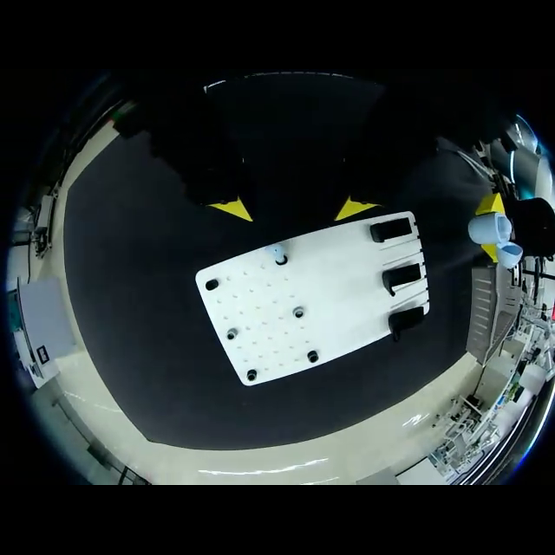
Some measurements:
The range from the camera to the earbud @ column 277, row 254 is 6.6 inches.
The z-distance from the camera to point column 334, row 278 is 8.0 inches.
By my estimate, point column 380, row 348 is 9.0 inches from the camera.
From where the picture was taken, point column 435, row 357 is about 9.9 inches away.
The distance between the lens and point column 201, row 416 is 8.8 inches.
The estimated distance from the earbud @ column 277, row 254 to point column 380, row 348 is 7.8 inches.
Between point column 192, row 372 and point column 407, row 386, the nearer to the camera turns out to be point column 192, row 372.
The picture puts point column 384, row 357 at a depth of 9.2 inches.
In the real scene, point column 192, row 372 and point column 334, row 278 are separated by 9.0 inches, point to point.
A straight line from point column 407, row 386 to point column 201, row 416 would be 14.8 inches long.
